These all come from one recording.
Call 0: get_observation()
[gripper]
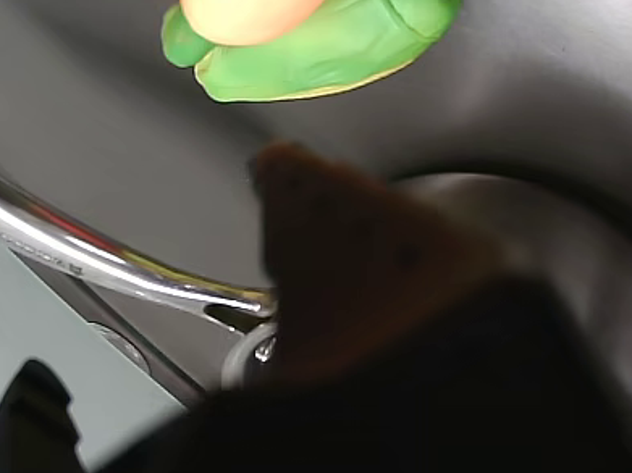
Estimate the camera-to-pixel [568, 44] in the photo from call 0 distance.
23.8 centimeters.
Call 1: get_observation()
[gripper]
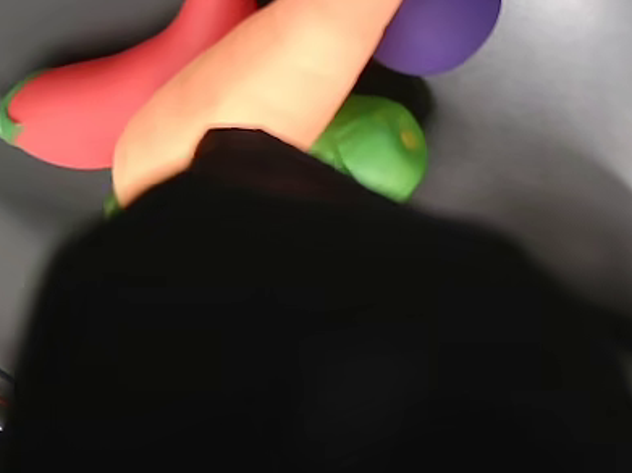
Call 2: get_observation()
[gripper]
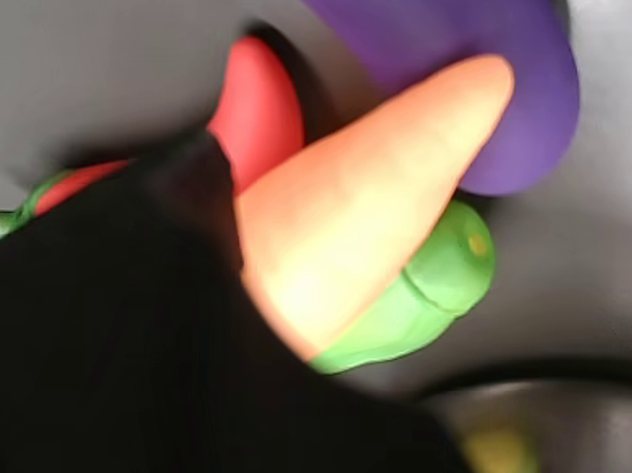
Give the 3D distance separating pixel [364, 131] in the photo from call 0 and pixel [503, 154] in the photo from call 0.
Roughly 6.3 centimeters.
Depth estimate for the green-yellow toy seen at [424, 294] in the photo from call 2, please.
Close to 18.8 centimeters.
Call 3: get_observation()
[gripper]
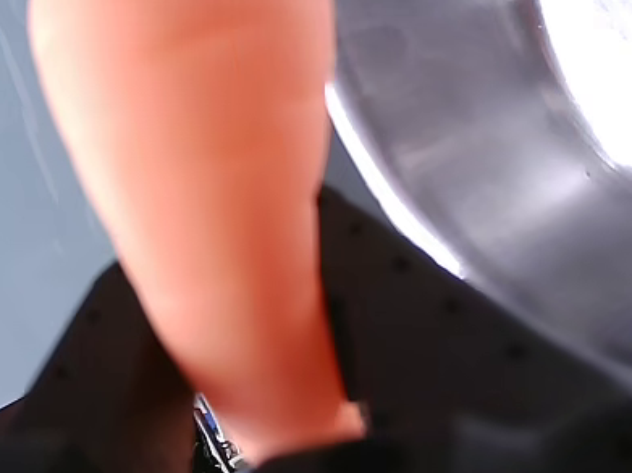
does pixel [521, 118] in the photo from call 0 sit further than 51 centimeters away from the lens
No
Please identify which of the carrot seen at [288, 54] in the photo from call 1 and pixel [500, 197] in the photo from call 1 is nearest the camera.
The carrot seen at [288, 54] in the photo from call 1 is nearer the lens.
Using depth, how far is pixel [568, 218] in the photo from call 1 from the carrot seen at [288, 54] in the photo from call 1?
Looks like 13.4 centimeters.
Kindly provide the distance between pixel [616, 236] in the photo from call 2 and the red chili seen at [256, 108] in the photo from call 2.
About 11.8 centimeters, straight-line.
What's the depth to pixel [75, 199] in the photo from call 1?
Somewhere near 30.7 centimeters.
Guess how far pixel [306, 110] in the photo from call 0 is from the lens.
About 31.5 centimeters.
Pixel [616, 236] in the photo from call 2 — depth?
Looks like 20.4 centimeters.
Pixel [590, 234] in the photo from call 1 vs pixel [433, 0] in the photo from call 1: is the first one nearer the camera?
No
